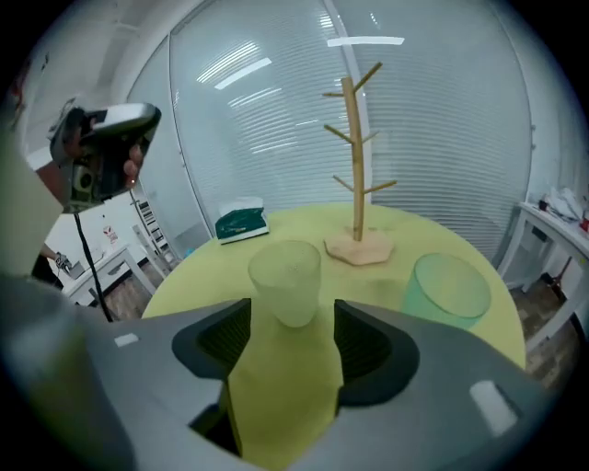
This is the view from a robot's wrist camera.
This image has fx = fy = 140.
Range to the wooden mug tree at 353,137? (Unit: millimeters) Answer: approx. 206 millimeters
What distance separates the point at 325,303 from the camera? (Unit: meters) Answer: approx. 0.188 meters
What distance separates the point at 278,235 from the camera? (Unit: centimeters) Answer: approx. 39.9 centimeters
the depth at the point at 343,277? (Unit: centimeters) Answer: approx. 22.4 centimeters
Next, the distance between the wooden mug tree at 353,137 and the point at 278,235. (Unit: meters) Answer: approx. 0.303 meters
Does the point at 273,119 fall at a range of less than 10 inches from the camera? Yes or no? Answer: no
